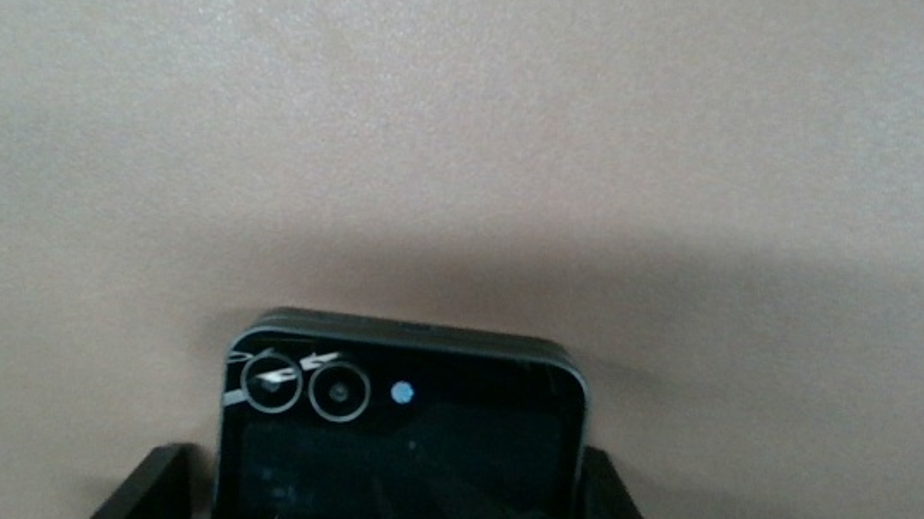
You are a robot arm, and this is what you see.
> Say whether the small squarish black phone near [400, 463] is less than 2 centimetres from the pincer tips.
no
